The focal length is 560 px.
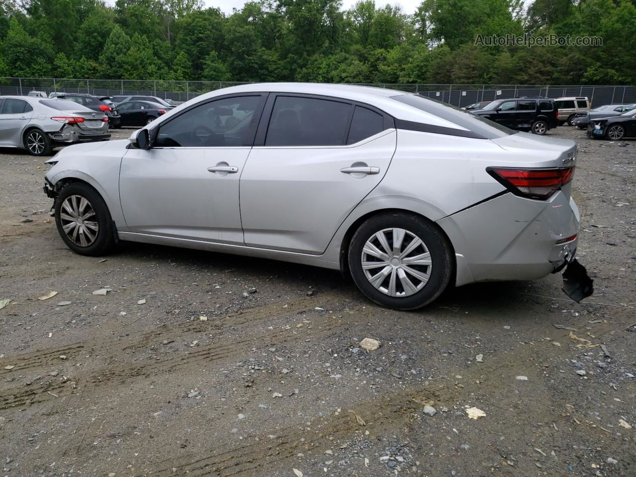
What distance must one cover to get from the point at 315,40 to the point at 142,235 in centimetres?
7269

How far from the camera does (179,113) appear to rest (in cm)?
495

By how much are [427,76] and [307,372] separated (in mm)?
54015

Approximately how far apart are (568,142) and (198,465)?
3.56 meters

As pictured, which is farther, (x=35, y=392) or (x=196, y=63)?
(x=196, y=63)

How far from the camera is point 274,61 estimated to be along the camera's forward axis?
70250 mm

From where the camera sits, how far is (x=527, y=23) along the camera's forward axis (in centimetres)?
7256

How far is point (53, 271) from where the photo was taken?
203 inches

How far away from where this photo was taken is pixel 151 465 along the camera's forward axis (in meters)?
2.54

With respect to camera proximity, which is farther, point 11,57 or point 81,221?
point 11,57

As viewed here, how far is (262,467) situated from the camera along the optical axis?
2.53m

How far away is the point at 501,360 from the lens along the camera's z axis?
3512mm

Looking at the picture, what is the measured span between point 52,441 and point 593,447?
2610mm

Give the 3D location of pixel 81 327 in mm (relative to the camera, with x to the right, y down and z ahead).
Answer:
(-1686, 633, 3967)

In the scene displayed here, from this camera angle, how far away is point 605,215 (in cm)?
779

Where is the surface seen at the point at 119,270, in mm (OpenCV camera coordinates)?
(-1854, 299, 5191)

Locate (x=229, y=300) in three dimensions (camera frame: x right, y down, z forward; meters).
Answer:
(-0.71, 0.50, 4.49)

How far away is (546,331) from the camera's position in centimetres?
395

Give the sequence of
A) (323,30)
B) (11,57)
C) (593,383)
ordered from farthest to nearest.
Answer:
1. (323,30)
2. (11,57)
3. (593,383)

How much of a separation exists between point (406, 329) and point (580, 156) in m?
14.2

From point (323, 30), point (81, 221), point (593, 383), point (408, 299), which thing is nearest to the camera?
point (593, 383)

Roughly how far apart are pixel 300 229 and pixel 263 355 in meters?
1.20

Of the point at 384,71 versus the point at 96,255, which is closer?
the point at 96,255
